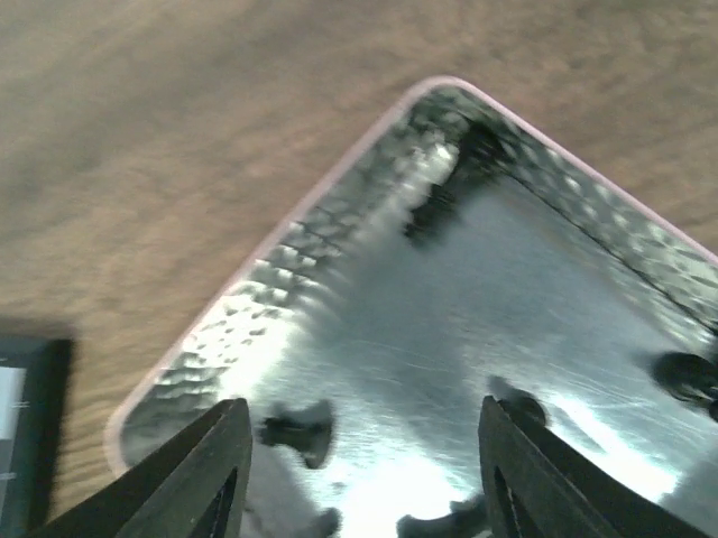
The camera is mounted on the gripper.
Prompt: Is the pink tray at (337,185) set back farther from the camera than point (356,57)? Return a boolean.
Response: false

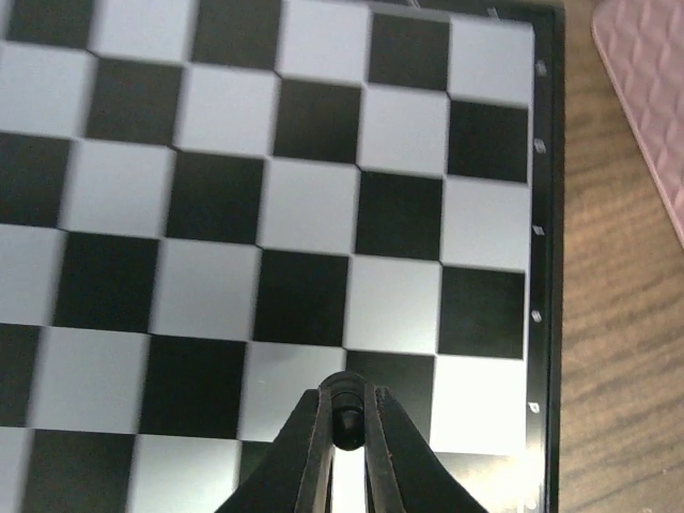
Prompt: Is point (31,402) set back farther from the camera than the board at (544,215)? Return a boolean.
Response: false

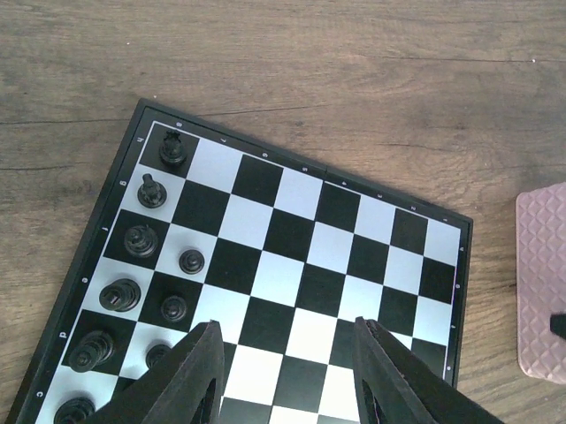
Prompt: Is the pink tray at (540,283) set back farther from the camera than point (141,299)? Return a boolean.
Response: true

